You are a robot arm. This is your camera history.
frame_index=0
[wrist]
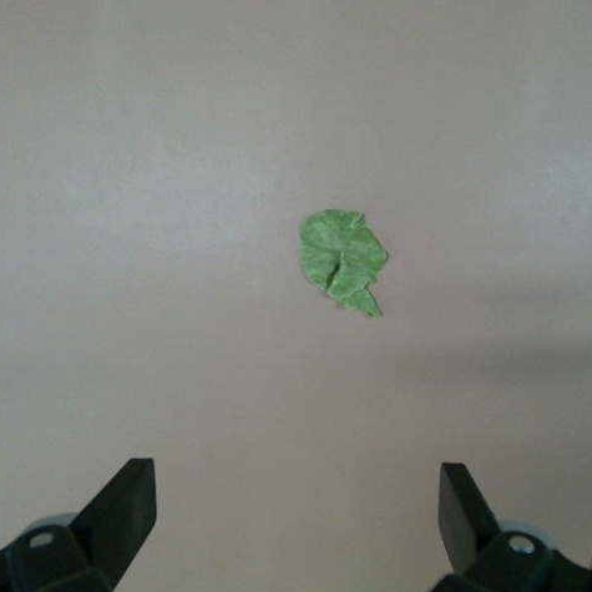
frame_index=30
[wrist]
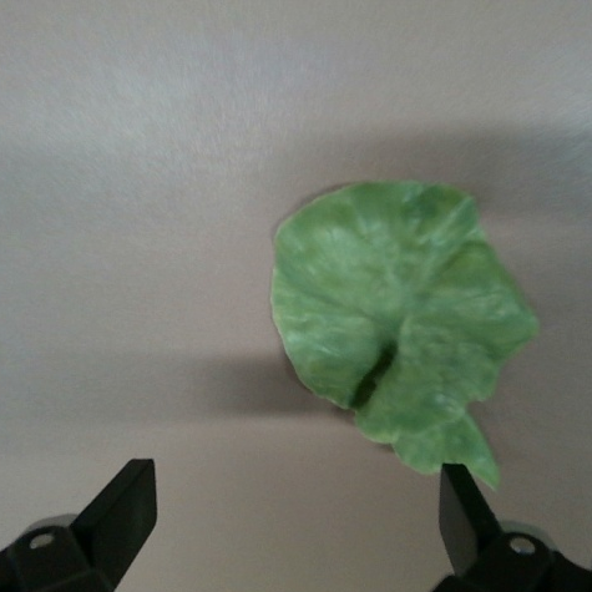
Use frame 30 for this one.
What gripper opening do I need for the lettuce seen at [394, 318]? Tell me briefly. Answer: That'd be about 10.8 cm.
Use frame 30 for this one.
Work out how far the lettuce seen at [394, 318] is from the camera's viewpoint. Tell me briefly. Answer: Roughly 20.1 cm from the viewpoint.
